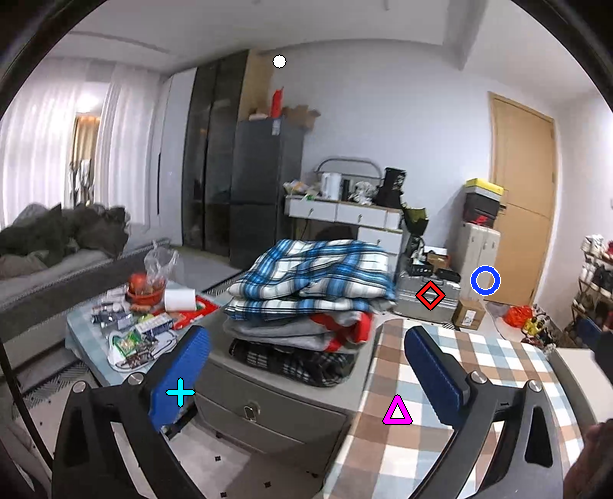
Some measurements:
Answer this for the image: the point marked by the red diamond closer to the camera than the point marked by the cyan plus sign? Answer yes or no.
no

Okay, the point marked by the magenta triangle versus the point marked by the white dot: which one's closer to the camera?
the point marked by the magenta triangle

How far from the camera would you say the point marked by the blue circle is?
1.39 metres

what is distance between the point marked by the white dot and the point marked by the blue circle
2.85 metres

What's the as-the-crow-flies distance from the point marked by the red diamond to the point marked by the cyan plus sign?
1.60 metres

